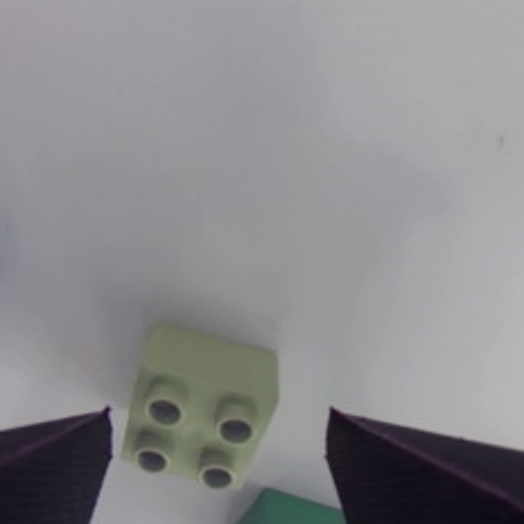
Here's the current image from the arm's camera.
The width across the lime brick works out to 0.030 m.
The camera sees the lime brick at a depth of 0.111 m.
